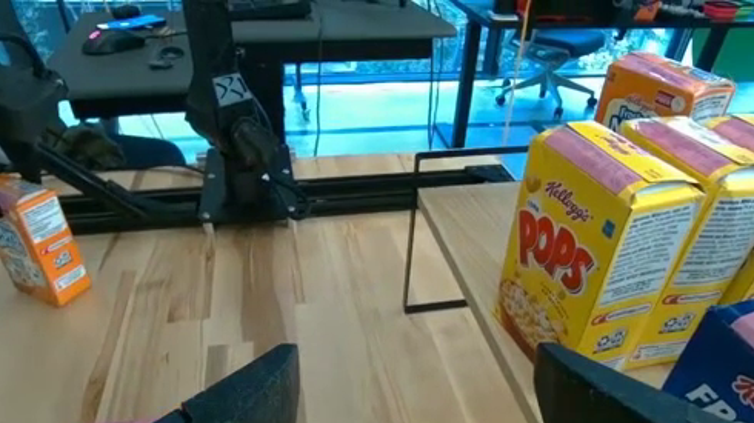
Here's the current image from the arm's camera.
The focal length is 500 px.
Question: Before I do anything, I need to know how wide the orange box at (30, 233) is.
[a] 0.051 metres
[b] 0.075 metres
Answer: b

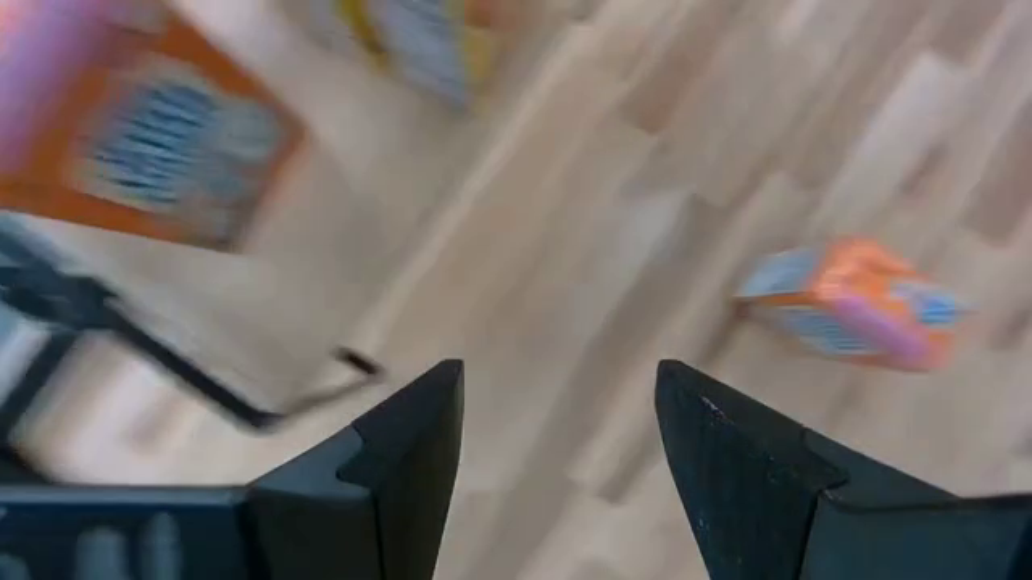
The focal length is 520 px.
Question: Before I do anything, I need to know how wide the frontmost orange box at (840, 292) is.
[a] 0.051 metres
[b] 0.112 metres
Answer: b

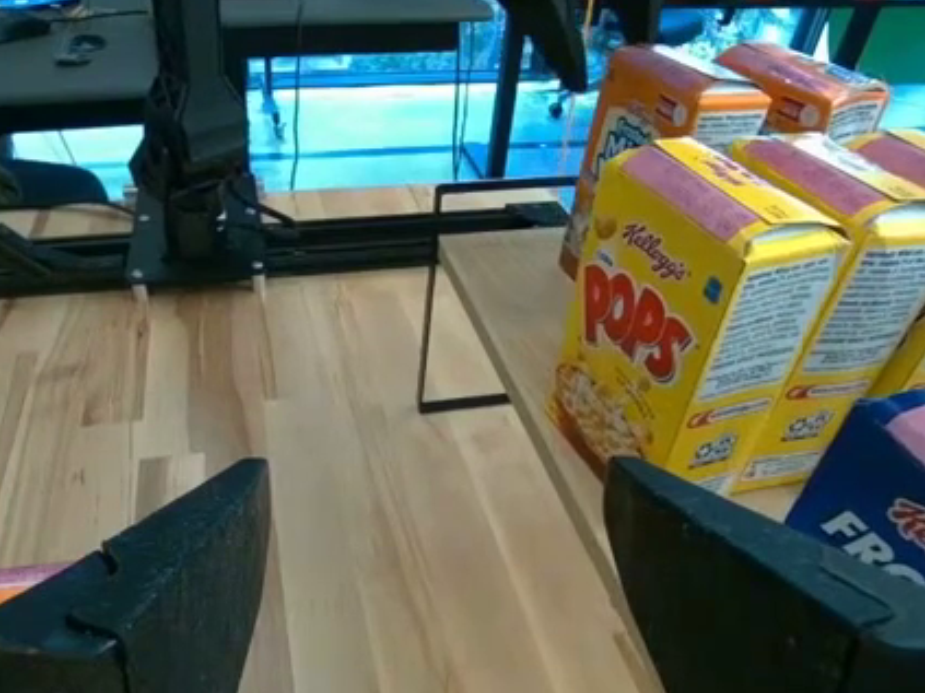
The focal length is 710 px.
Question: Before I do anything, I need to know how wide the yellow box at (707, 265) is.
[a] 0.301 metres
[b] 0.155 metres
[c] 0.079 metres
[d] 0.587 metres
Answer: c

